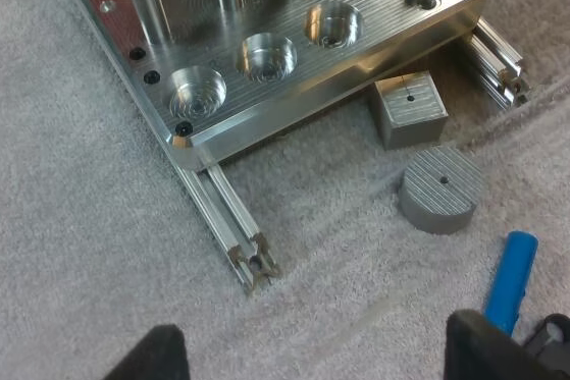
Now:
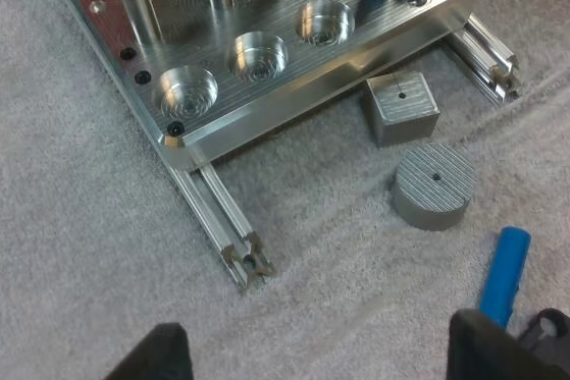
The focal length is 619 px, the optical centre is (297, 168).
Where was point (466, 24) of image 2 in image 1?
[475, 28]
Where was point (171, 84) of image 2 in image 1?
[180, 84]
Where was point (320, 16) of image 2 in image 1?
[329, 18]
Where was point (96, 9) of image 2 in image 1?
[106, 9]
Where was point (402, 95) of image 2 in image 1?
[410, 98]
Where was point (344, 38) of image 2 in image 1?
[352, 40]
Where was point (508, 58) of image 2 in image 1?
[517, 62]
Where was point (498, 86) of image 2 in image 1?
[506, 90]
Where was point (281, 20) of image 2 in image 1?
[290, 22]
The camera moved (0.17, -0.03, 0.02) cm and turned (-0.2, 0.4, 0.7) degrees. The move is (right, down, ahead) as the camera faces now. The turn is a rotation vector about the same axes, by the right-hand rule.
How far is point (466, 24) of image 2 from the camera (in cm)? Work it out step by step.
Same point in image 1: (475, 28)
Lens distortion: small
Without the rotation = (475, 28) rotated by (0.2, -0.4, -0.7) degrees = (469, 24)
Shift in x = 469 − 466 = 3 px, too small to triangulate
Depth by eye ≈ 45.2 cm
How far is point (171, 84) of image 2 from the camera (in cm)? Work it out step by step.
Same point in image 1: (180, 84)
Lens distortion: small
Without the rotation = (180, 84) rotated by (0.2, -0.4, -0.7) degrees = (174, 83)
Shift in x = 174 − 171 = 3 px, too small to triangulate
Depth by eye ≈ 39.1 cm
